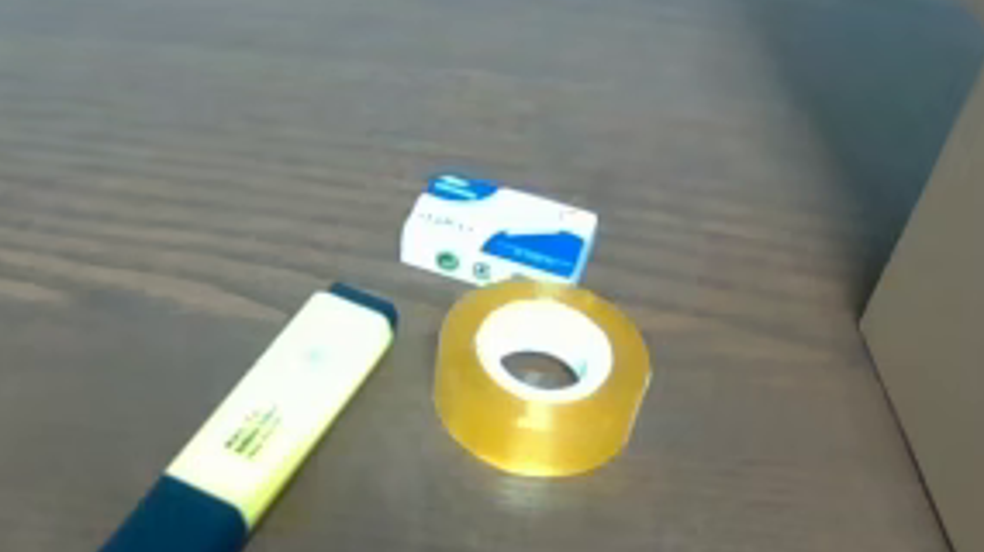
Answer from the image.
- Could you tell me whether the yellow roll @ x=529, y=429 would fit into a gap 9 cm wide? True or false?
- True.
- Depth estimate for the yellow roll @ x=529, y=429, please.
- 11.1 in from the camera.
